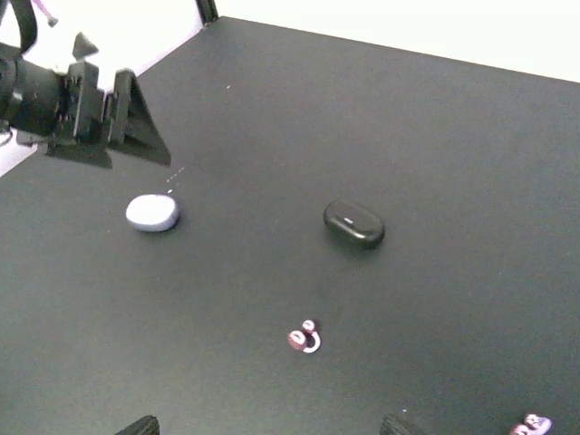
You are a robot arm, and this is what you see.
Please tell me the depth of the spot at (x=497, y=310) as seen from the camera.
approx. 34.8 cm
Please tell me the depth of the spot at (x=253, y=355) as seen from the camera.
approx. 34.8 cm
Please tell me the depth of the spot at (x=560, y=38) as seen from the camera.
approx. 51.8 cm
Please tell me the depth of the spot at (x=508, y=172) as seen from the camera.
approx. 44.1 cm
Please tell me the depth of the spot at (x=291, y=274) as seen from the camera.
approx. 39.5 cm
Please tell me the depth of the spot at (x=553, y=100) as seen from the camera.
approx. 50.3 cm
